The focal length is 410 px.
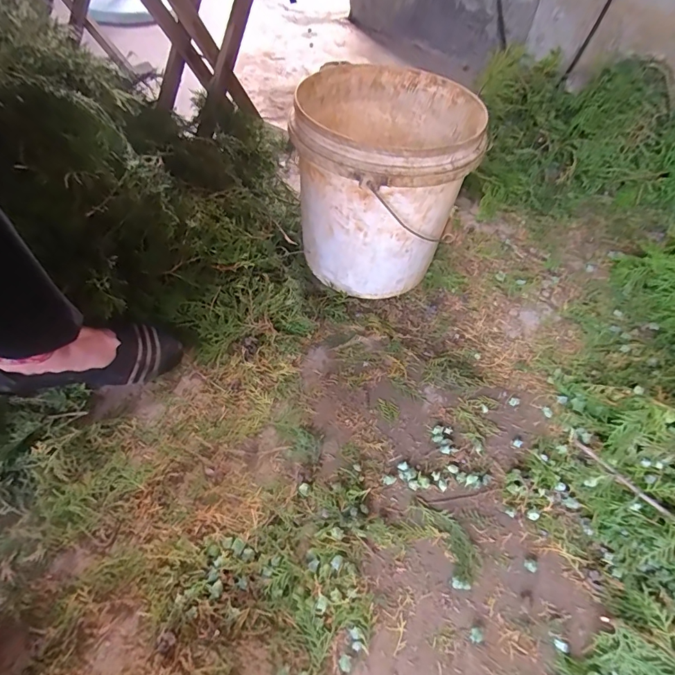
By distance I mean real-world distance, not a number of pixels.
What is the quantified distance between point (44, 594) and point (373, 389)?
16.06 inches

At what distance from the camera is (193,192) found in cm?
64.8

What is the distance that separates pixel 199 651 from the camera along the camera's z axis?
1.211 ft

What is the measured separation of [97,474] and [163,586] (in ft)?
0.487

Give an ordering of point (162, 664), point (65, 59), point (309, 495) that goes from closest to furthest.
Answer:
point (162, 664)
point (309, 495)
point (65, 59)

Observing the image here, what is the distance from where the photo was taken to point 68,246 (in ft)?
1.655

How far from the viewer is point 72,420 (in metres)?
0.485

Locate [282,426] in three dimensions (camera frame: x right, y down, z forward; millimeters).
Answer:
(-69, 112, 515)

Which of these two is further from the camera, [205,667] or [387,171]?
[387,171]

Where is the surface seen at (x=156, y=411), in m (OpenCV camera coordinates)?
(-0.231, 0.095, 0.519)

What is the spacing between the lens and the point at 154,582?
1.308 feet

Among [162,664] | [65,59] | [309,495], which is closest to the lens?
[162,664]

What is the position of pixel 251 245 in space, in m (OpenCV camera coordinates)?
(-0.134, -0.142, 0.632)

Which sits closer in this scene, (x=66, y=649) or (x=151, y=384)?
(x=66, y=649)

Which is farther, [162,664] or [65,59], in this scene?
[65,59]

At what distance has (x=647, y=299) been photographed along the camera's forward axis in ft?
2.137

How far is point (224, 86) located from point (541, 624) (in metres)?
1.047

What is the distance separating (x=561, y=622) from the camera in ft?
1.291

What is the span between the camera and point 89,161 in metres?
0.503

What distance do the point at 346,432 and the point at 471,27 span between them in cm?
146.4

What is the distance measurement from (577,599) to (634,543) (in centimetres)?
8.3

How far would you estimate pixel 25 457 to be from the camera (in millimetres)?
450

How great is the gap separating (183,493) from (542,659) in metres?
0.389
